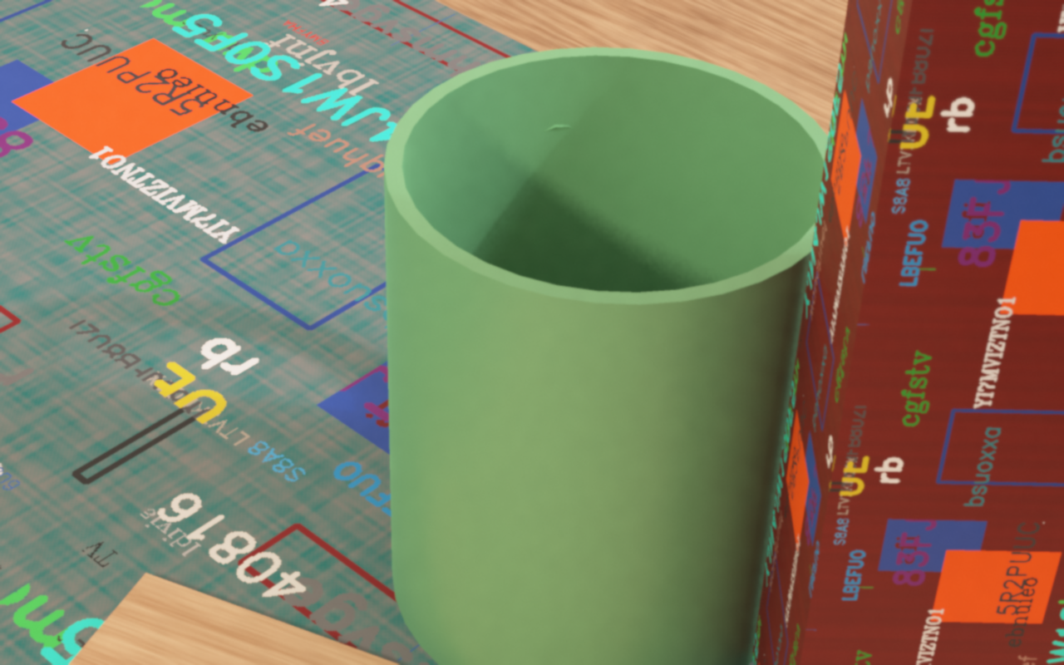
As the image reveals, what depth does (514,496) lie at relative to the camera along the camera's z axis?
0.33m

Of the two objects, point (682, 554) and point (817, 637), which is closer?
point (817, 637)

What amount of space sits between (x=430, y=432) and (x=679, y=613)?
0.06 metres

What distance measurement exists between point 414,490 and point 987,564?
0.340ft

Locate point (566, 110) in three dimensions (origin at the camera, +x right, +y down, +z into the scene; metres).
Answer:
(0.006, -0.041, 0.363)

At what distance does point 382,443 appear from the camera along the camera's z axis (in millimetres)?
416

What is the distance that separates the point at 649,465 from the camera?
320 millimetres

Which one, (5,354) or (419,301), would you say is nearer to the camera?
(419,301)

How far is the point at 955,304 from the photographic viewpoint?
0.877 feet

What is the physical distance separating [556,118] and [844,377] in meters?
0.10

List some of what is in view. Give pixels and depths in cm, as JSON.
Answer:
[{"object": "mug", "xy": [584, 402], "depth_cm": 31.2}]

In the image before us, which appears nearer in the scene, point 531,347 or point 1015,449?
point 1015,449

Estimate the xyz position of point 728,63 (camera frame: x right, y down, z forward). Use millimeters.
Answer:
(189, -259, 1886)

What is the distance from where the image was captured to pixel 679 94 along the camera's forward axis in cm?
35.9

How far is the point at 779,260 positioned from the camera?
0.31 meters

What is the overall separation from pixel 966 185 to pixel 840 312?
34 millimetres

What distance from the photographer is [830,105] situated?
1832 mm

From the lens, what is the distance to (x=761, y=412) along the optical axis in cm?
32.5
